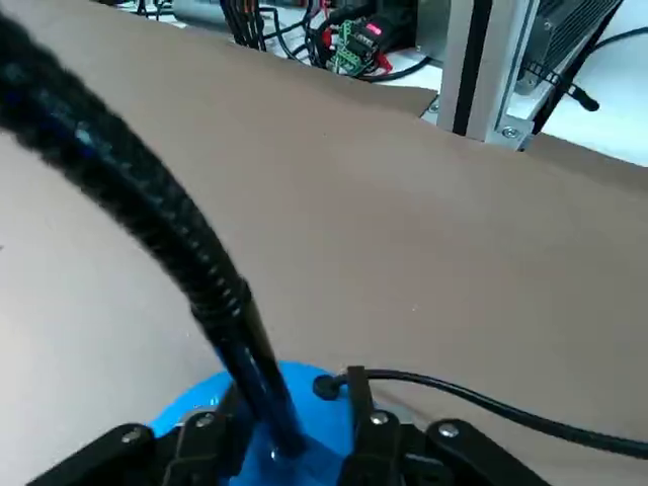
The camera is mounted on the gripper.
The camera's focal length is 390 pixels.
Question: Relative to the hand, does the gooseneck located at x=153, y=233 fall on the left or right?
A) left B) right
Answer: A

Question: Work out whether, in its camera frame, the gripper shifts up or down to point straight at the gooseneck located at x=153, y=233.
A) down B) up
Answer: B

